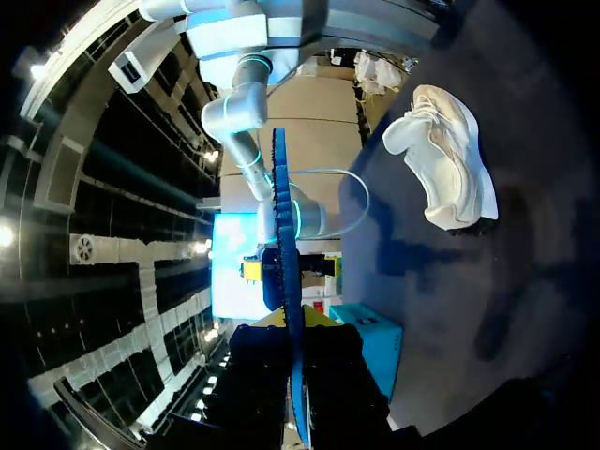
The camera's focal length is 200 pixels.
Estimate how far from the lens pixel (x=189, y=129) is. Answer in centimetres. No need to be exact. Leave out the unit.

490

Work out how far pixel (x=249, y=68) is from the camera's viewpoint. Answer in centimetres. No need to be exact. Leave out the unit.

46

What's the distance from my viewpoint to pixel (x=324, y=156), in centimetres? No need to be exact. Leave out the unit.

232

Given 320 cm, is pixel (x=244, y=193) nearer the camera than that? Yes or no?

Yes.

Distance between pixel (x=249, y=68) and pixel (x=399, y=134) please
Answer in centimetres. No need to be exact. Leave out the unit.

52

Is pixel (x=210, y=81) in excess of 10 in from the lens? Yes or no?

Yes.

